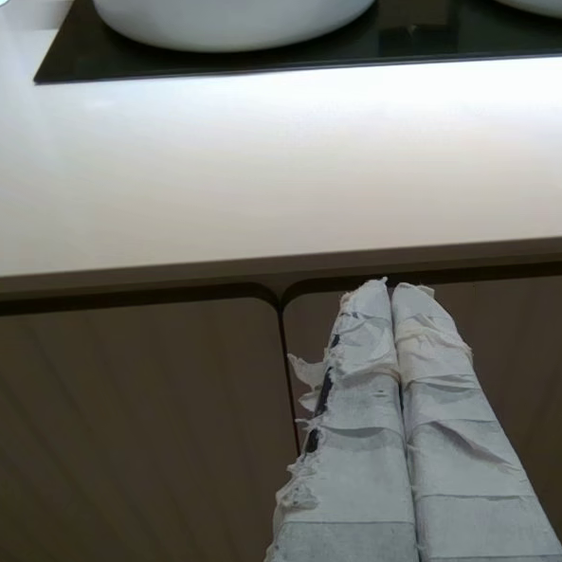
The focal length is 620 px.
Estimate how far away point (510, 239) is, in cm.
44.5
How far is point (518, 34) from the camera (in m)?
0.67
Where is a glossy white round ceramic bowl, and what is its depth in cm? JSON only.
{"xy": [212, 24], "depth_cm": 61.0}
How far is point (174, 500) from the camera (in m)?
0.70
